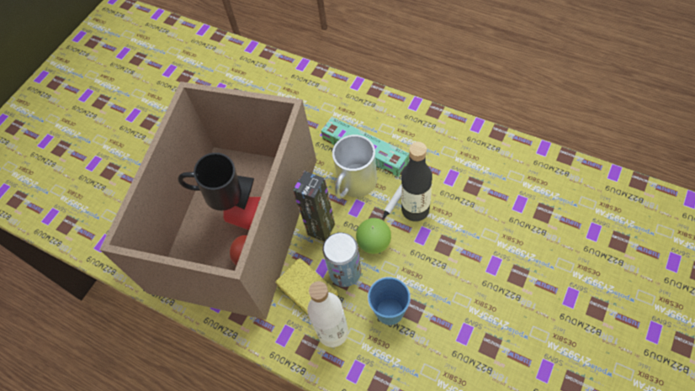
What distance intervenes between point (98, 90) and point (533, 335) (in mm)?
1183

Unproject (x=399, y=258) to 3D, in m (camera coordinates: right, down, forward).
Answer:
(0.106, 0.129, 1.198)

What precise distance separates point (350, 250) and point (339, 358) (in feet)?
0.684

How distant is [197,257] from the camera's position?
48.54 inches

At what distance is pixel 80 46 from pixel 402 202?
0.999 metres

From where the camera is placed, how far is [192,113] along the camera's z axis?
1235mm

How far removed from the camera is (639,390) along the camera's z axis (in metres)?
1.039

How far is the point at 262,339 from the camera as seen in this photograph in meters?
1.139

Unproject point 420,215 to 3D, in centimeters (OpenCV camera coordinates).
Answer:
(15.0, 4.2, 121.4)

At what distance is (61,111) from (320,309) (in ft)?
3.032

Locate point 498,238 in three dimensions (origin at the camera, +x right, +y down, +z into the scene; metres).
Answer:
(0.309, 0.088, 1.202)

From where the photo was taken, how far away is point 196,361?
1.930m

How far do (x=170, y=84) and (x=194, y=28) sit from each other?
0.195m

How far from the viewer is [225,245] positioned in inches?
48.89

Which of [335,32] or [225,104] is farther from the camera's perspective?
[335,32]

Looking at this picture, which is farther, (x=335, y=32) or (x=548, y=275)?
(x=335, y=32)

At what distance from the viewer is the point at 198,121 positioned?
126.8cm

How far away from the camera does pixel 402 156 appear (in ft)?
4.178

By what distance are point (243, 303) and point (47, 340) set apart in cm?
127.4

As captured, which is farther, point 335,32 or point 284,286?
point 335,32

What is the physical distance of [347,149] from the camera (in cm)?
125.5
